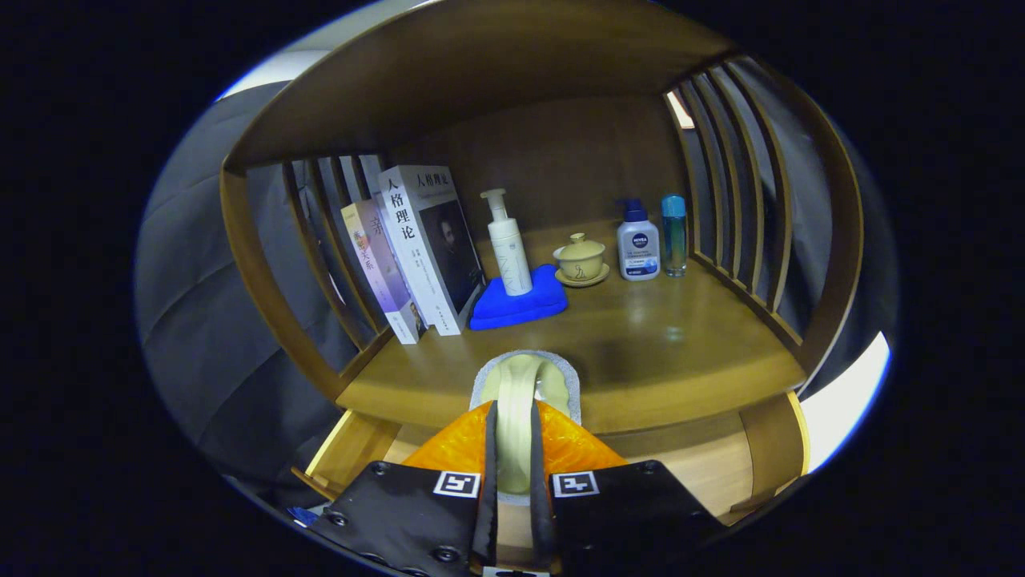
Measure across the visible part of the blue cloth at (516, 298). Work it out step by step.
Real size: about 13.1 cm
Opposite edges: (473, 310), (562, 286)
Size in the image = sqrt((562 - 473)^2 + (310 - 286)^2) = 92 px
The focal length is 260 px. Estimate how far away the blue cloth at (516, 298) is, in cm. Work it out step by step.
Distance from the camera = focal length * real size / size in the image = 260 * 13.1 / 92 = 37.0 cm
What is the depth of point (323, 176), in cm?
26.4
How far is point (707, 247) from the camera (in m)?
0.36
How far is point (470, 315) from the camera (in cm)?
37.3
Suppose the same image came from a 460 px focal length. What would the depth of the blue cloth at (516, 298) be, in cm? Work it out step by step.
Distance from the camera = focal length * real size / size in the image = 460 * 13.1 / 92 = 65.5 cm
